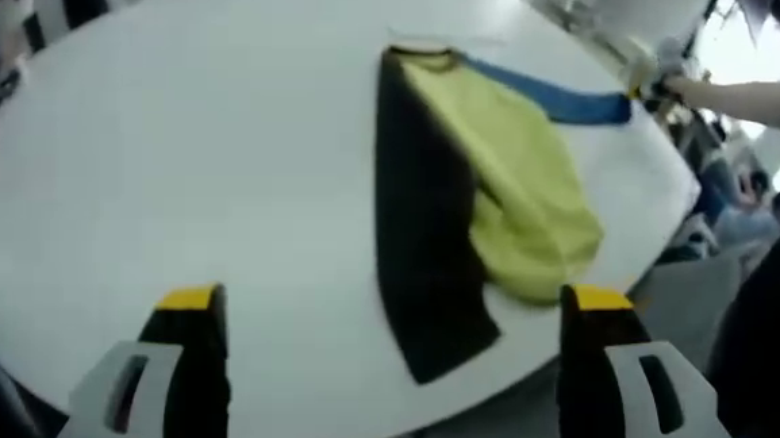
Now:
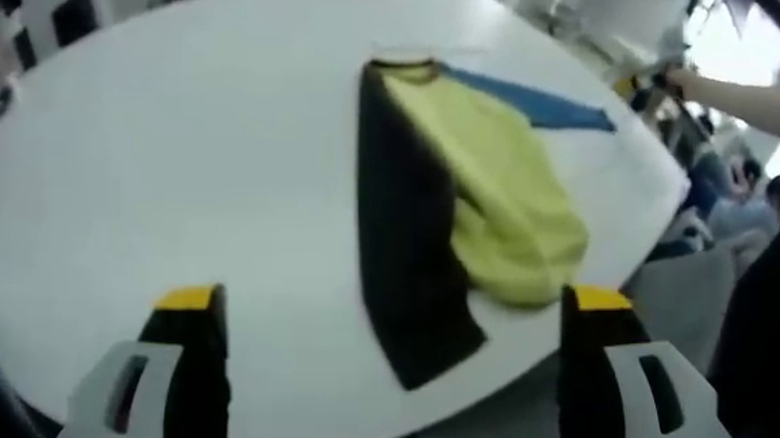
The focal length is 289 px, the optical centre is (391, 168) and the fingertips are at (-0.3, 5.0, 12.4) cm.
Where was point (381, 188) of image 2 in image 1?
[399, 177]
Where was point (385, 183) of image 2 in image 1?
[404, 171]
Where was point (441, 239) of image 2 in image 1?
[460, 231]
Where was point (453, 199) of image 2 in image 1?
[473, 190]
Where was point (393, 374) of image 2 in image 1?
[405, 368]
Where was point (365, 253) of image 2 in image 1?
[381, 244]
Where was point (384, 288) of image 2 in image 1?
[399, 281]
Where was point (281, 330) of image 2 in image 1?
[290, 324]
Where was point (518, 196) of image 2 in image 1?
[535, 191]
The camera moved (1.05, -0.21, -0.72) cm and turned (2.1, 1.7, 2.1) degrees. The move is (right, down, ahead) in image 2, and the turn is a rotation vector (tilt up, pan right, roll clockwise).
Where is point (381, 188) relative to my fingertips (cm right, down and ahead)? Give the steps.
Same point in image 1: (399, 177)
Lens distortion: small
With the camera's turn undone = (399, 177) rotated by (-2.1, -1.7, -2.1) degrees = (391, 187)
Disparity in x = 391 − 381 = 10 px
Pixels from centre = 391 − 391 = 0 px
Depth = (focal length × move right − pixels from centre × move ahead) / disparity = (289 × 1.05 − 0 × (-0.72)) / 10 = (303.45 − 0) / 10 = 303.45 / 10 = 30.3 cm
Right of the camera = (x − centre x) × depth / focal length = (381 − 391) × 30.3 / 289 = -1.0 cm
Down from the camera = (y − centre y) × depth / focal length = (188 − 168) × 30.3 / 289 = 2.1 cm
Offset = (right, down, depth) − fingertips = (-1.0, 2.1, 30.3) − (-0.3, 5.0, 12.4) = (-0.7, -2.9, 17.9) cm
Between the fingers? no
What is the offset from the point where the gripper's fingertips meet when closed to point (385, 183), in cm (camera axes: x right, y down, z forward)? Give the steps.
Same point in image 1: (404, 171)
Lens distortion: too large to triangulate
Depth ≈ 31.5 cm
Right of the camera = (x − centre x) × depth / focal length = (385 − 391) × 31.5 / 289 = -0.7 cm
Down from the camera = (y − centre y) × depth / focal length = (183 − 168) × 31.5 / 289 = 1.6 cm
Offset = (right, down, depth) − fingertips = (-0.7, 1.6, 31.5) − (-0.3, 5.0, 12.4) = (-0.4, -3.4, 19.1) cm
Between the fingers? no
